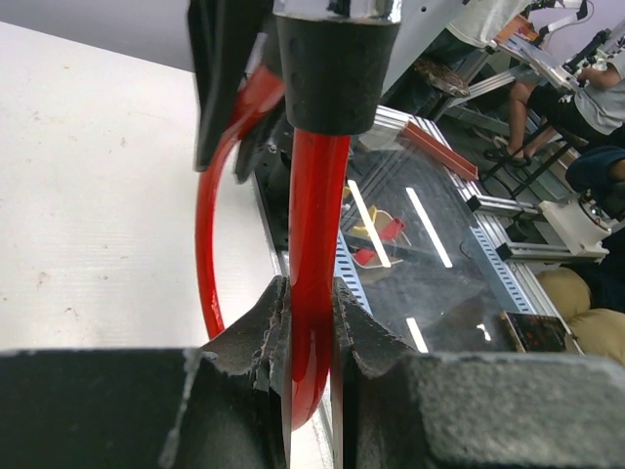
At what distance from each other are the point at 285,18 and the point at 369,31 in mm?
17

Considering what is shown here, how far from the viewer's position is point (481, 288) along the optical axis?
662mm

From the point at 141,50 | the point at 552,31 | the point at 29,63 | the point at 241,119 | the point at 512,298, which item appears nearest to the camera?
the point at 241,119

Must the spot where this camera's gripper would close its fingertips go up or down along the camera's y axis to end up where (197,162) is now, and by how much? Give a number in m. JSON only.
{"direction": "up", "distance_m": 0.051}

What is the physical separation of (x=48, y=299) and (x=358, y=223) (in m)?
0.418

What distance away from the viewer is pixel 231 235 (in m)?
0.474

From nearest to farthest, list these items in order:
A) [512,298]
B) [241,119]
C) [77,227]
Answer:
[241,119], [77,227], [512,298]

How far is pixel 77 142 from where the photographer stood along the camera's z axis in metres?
0.450

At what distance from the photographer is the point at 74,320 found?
335 millimetres

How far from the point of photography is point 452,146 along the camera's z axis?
2862 mm

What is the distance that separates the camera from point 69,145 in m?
0.442

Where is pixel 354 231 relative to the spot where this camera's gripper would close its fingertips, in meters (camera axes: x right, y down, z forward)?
(0.065, -0.029, 0.443)

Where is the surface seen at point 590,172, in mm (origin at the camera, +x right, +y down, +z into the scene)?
(647, -154, 883)

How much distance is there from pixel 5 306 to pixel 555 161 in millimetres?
3415

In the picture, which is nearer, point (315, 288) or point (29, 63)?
point (315, 288)

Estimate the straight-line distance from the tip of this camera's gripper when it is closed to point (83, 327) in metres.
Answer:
0.281

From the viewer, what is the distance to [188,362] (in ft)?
0.127

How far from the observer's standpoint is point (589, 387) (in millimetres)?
32

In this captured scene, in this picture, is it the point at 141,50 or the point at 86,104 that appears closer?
the point at 86,104

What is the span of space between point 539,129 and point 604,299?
242.9 centimetres

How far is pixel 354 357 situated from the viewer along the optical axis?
71 millimetres

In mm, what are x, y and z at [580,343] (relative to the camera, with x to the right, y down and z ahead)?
(500, 196, 708)

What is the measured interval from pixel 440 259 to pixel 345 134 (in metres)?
0.613

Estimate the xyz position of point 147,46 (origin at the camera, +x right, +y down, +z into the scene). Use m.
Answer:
(-0.273, -0.318, 0.628)

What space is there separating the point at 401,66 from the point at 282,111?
32.9 centimetres

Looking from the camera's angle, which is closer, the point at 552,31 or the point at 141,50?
the point at 141,50

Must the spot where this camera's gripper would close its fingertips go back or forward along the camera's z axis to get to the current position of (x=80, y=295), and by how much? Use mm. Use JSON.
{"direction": "forward", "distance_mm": 200}
